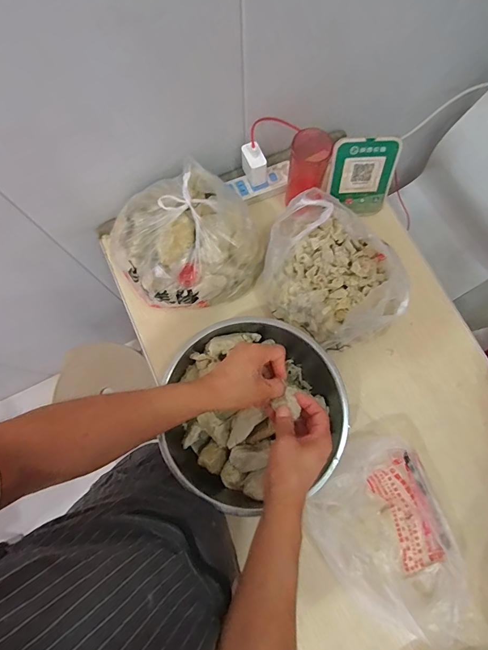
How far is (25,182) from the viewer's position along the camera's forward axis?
624mm

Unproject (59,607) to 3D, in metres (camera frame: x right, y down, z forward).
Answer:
(-0.121, 0.186, 0.261)

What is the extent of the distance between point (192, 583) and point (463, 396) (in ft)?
1.73

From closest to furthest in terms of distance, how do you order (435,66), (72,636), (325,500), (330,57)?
(72,636) → (325,500) → (330,57) → (435,66)

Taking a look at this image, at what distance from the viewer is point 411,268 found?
698 millimetres

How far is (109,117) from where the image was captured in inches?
22.11

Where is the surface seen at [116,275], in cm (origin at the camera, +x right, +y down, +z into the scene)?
(-23.6, -9.4, 71.3)

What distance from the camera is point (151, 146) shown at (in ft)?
2.13

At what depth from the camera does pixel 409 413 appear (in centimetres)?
65.0

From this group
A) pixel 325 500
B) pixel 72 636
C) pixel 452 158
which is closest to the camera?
pixel 72 636

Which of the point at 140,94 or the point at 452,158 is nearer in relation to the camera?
the point at 140,94

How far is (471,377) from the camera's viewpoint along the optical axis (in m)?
0.65

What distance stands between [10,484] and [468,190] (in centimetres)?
108.5

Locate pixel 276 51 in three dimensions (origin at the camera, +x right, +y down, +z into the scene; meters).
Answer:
(0.052, -0.427, 0.573)

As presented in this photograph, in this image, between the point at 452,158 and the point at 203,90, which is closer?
the point at 203,90

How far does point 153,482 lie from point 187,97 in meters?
0.57

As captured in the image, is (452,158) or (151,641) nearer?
(151,641)

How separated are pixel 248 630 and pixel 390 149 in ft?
2.21

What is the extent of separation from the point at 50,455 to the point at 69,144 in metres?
0.46

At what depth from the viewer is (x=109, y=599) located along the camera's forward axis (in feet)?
0.96

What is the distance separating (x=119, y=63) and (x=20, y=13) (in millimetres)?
122

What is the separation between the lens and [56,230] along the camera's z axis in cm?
75.7

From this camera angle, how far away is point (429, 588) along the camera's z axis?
582mm
